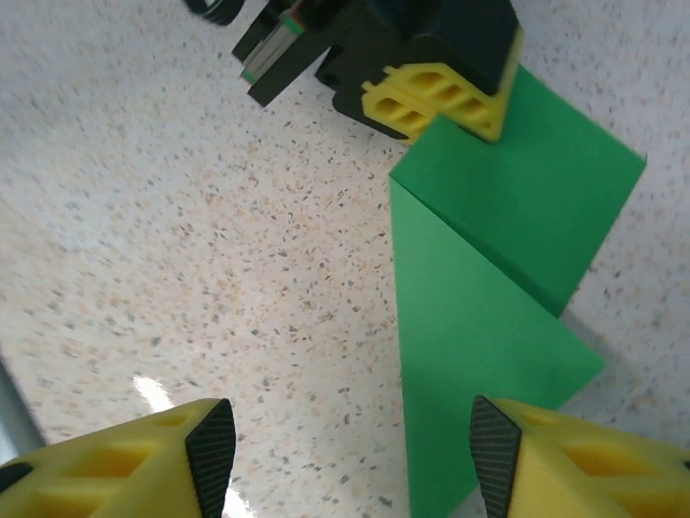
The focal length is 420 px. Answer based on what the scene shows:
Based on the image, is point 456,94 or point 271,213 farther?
point 271,213

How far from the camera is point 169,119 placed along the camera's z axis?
0.809ft

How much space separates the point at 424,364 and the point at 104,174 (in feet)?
0.675

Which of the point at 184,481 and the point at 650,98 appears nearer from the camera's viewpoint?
the point at 184,481

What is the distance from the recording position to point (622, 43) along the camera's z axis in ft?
0.729

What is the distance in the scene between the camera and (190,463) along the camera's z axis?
0.070 meters

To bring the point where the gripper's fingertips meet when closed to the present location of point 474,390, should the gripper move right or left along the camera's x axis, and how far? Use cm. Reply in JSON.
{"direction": "right", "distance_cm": 4.6}

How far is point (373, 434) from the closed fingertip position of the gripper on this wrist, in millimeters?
87

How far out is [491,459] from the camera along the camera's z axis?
0.268 feet

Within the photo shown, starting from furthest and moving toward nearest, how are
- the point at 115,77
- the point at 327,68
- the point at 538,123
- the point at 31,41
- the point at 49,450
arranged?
the point at 31,41 → the point at 115,77 → the point at 538,123 → the point at 327,68 → the point at 49,450

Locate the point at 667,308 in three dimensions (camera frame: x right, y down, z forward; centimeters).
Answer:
(13.4, 1.9, 17.4)

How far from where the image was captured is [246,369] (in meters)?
0.189

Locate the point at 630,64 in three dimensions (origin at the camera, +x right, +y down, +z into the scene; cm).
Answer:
(14.8, -10.4, 21.7)

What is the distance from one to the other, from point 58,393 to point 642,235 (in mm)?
277

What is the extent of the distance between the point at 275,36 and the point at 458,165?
3.43 inches

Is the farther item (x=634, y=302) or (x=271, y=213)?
(x=271, y=213)

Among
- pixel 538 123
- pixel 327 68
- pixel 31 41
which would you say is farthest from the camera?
pixel 31 41

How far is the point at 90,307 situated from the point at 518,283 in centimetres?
20.4

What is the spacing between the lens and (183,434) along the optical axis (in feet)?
0.236

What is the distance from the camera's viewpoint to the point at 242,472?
174mm

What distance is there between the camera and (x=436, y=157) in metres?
0.173

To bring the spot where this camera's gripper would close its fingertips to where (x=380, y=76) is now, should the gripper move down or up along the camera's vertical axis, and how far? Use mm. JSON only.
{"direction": "up", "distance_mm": 99}

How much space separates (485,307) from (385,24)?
0.333 feet

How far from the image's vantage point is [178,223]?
220 mm

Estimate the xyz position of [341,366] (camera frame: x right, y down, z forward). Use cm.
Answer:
(-0.2, 4.5, 18.4)

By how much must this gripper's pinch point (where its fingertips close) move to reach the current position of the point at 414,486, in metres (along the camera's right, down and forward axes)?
(0.024, 0.048, 0.062)

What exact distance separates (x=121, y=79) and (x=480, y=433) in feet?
0.946
